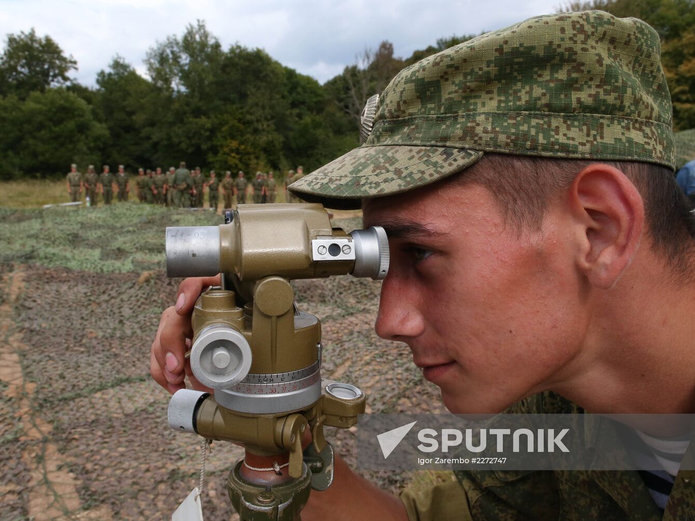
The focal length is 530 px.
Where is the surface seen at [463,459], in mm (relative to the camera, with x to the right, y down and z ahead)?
(482, 825, 2198)

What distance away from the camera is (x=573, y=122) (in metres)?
1.29

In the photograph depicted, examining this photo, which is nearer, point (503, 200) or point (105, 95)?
point (503, 200)

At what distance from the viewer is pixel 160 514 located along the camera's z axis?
2.80 meters

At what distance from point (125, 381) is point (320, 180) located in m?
3.90

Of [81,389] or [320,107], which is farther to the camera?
[320,107]

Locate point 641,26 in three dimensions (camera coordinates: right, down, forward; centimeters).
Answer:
(77, -61, 139)

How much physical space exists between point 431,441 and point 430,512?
4.81ft

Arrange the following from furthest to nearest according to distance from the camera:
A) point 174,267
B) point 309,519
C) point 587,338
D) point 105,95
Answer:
point 105,95 → point 309,519 → point 587,338 → point 174,267

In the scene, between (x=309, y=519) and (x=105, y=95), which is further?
(x=105, y=95)

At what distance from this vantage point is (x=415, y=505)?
6.79ft

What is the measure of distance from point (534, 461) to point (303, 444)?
0.96 meters

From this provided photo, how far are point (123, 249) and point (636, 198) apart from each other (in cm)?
1006

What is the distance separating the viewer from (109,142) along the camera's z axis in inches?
1590

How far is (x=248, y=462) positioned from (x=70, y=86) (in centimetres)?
5134

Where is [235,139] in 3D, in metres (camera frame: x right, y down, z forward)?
(-7.45, -8.06, 35.21)

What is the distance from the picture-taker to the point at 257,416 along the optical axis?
1351 mm

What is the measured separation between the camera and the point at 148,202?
24.7 metres

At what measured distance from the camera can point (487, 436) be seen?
219 cm

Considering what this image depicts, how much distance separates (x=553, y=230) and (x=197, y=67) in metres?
39.3

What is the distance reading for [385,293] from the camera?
1456mm

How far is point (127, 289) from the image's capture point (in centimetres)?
721

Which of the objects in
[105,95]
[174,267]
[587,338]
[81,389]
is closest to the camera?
[174,267]
